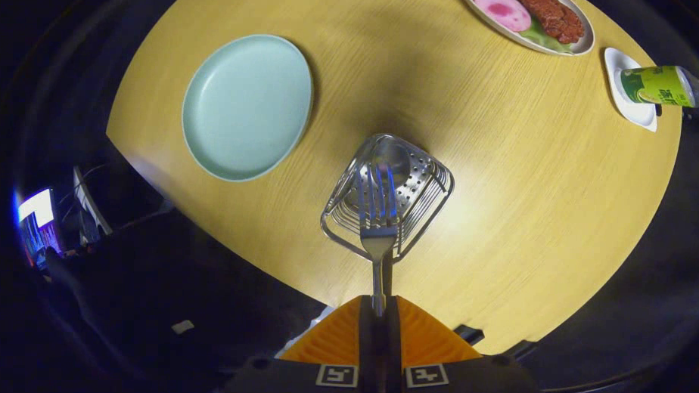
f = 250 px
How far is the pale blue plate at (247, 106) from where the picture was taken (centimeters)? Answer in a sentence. Relative to the camera, the pale blue plate at (247, 106) sits at a depth of 28.9 cm.
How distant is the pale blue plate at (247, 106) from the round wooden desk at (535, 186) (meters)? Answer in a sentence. The distance separating the round wooden desk at (535, 186) and the pale blue plate at (247, 106) is roughly 0.373 m.
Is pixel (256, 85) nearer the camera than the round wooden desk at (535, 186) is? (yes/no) No
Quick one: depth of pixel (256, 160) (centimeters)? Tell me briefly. From the lens, pixel (256, 160) is about 30.3 cm away.
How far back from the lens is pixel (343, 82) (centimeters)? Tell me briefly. The depth of pixel (343, 82) is 26.3 cm.
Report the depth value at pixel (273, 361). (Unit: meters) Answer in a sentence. In this image, the depth of pixel (273, 361) is roughly 0.065 m.
